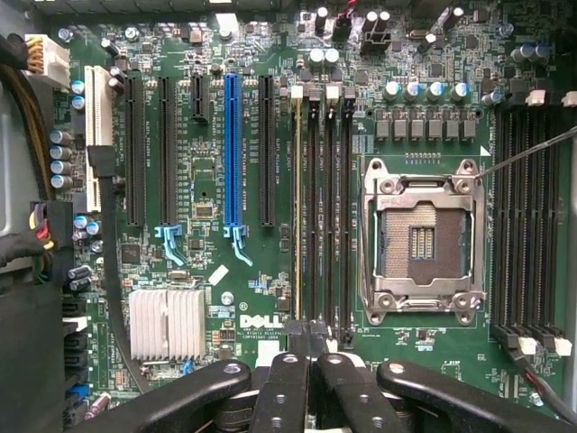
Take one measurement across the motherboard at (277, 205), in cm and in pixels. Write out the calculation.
True span ≈ 30.5 cm
Endpoints: (74, 205), (565, 205)
Apparent span = 565 − 74 = 491 px
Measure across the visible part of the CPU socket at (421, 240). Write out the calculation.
True span ≈ 8.3 cm
Endpoints: (421, 311), (422, 175)
Apparent span = √((422 − 421)² + (311 − 175)²) = 136 px
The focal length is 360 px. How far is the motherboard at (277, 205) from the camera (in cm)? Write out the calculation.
Depth = focal length × true span ÷ apparent span = 360 × 30.5 ÷ 491 = 22.4 cm
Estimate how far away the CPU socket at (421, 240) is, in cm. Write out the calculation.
Depth = focal length × true span ÷ apparent span = 360 × 8.3 ÷ 136 = 22.0 cm
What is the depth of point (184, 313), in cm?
21.6
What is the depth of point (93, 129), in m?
0.208
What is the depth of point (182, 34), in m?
0.216
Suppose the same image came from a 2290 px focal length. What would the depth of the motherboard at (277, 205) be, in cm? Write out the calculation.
Depth = focal length × true span ÷ apparent span = 2290 × 30.5 ÷ 491 = 142.3 cm
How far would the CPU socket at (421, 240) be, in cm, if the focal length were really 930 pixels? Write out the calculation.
Depth = focal length × true span ÷ apparent span = 930 × 8.3 ÷ 136 = 56.8 cm
